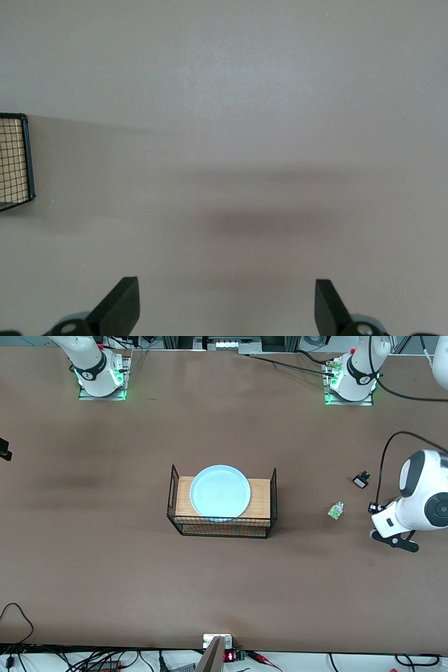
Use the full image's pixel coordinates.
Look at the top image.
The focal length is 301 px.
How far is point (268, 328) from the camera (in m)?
0.606
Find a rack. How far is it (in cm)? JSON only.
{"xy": [15, 160], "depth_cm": 52.2}
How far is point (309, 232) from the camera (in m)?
0.569
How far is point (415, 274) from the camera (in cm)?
58.4
